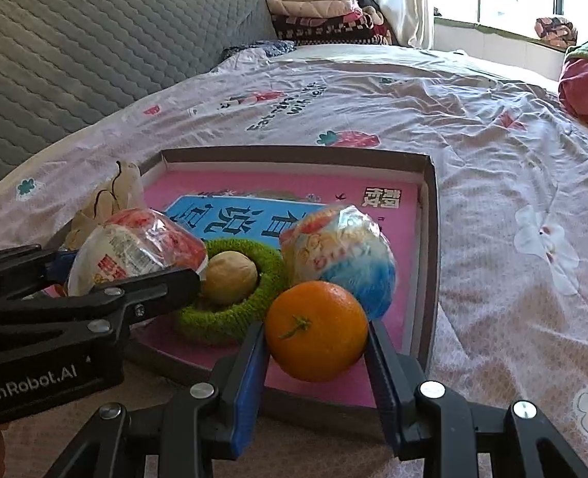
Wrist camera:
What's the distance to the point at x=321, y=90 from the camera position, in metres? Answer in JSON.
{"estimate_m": 0.547}
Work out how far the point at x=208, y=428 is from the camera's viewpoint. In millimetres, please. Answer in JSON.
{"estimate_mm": 68}
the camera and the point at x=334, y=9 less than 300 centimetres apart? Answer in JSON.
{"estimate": true}
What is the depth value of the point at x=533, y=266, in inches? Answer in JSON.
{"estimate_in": 6.7}
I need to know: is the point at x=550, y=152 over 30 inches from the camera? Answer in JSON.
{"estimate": false}
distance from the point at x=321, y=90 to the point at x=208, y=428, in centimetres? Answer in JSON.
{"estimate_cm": 58.4}
